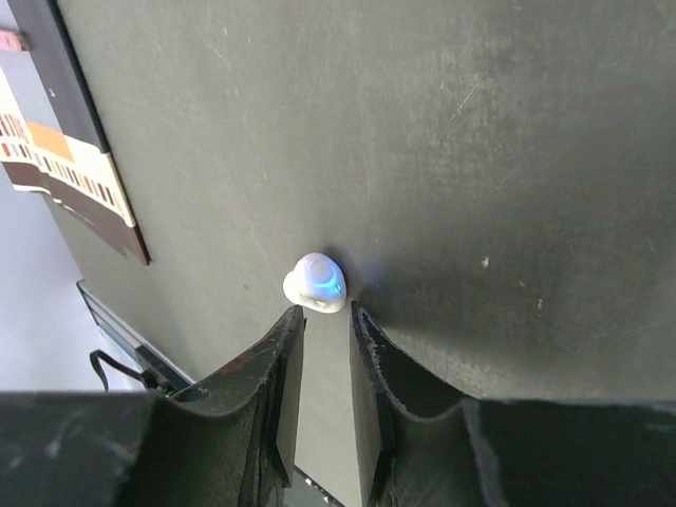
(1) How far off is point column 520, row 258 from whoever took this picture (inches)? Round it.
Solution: 4 in.
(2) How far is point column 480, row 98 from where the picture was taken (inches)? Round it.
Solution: 3 in.
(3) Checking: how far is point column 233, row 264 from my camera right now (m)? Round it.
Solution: 0.21 m.
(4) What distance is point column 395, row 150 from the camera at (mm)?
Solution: 108 mm.
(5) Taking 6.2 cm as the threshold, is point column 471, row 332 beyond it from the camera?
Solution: Yes.
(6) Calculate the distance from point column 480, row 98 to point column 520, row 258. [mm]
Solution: 37 mm.
